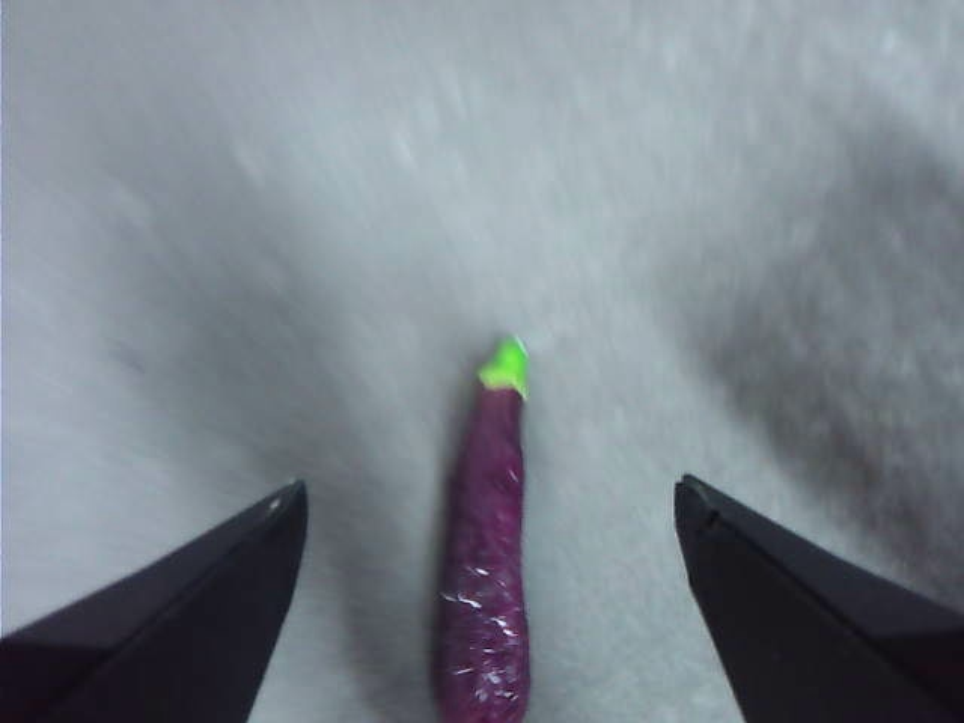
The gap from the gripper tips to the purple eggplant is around 158mm.
